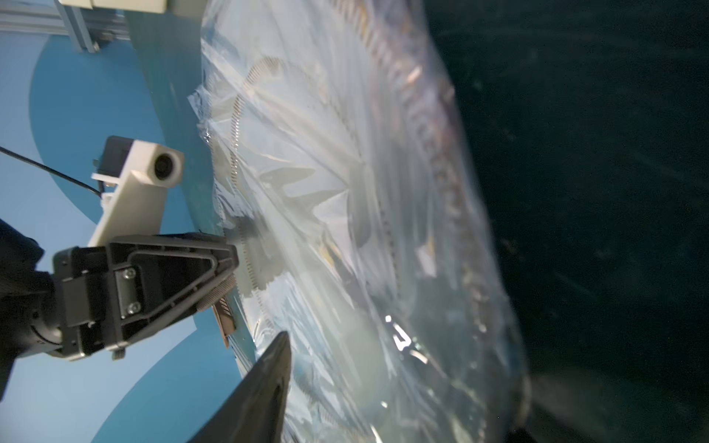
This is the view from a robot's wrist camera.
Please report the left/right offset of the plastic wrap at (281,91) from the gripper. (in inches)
1.4in left
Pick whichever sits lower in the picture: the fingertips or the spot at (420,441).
the spot at (420,441)
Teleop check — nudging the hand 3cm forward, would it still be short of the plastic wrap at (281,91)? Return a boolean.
true
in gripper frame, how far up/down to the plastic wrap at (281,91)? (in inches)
3.3in up
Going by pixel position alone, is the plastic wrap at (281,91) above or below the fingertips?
above
